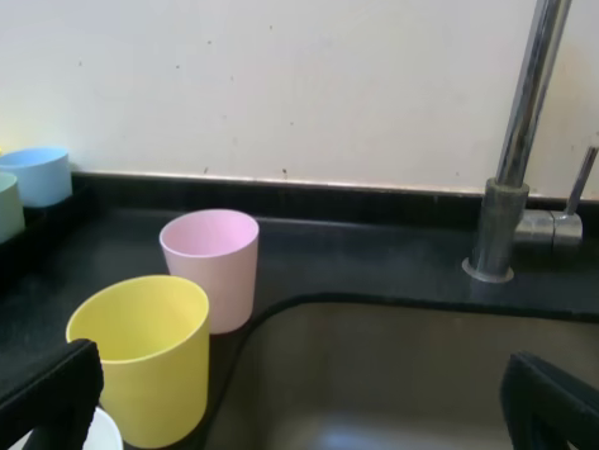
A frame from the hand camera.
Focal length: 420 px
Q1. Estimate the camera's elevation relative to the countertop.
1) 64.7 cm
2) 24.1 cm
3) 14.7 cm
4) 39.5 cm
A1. 2

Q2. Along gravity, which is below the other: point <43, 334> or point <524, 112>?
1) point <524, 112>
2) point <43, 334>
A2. 2

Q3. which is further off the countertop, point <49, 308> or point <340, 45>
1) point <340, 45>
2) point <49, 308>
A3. 1

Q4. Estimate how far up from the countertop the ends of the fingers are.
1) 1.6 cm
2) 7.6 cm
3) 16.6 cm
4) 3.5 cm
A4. 3

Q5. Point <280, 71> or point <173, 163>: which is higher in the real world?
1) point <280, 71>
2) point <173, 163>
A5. 1

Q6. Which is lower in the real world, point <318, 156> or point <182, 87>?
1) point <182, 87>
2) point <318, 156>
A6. 2

